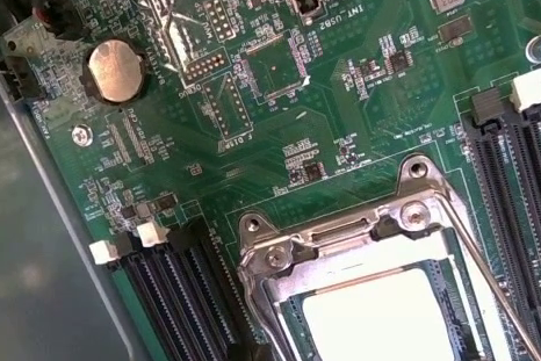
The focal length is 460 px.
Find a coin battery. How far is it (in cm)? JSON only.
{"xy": [117, 72], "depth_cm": 15.1}
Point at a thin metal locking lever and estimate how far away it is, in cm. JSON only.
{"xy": [497, 289], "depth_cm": 12.4}
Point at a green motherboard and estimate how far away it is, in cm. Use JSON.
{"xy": [304, 121], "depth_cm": 14.5}
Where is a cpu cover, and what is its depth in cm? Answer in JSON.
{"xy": [351, 236], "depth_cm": 14.6}
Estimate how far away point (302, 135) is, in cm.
14.6
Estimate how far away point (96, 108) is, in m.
0.162
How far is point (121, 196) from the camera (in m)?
0.171
